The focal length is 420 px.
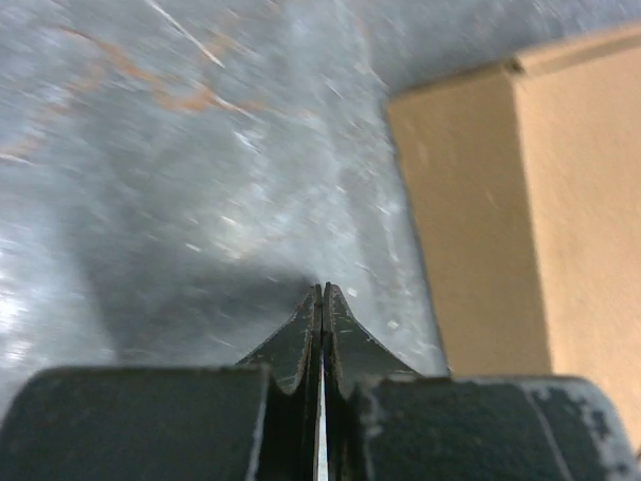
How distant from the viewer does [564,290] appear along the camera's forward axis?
13.8 centimetres

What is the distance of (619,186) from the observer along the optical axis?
0.15m

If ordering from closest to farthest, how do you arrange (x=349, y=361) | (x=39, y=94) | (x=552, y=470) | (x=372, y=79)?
1. (x=552, y=470)
2. (x=349, y=361)
3. (x=39, y=94)
4. (x=372, y=79)

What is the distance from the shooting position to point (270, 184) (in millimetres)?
140

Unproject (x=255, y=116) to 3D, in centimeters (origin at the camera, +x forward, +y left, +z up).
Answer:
(13.5, 2.1, 4.0)

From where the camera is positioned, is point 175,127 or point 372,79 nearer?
point 175,127

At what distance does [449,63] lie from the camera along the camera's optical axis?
17.0 centimetres

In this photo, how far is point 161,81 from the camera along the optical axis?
0.396 ft

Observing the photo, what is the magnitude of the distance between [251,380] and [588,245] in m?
0.15

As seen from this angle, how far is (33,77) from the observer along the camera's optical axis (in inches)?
4.20

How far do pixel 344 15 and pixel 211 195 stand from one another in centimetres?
7.9

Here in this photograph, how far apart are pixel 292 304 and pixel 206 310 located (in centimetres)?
3.0

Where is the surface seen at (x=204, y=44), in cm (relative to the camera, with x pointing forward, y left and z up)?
(12.5, 3.5, 5.9)

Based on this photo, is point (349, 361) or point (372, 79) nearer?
point (349, 361)

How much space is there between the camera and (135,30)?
116 mm

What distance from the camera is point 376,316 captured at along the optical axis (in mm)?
168

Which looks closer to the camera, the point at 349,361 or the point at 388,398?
the point at 388,398

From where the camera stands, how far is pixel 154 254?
126 mm

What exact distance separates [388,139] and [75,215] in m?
0.11

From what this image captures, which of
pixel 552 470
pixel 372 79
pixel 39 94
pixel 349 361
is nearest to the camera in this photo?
pixel 552 470

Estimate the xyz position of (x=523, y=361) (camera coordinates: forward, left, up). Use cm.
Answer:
(14.9, -7.4, -4.4)

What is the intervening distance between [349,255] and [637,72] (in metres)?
0.12
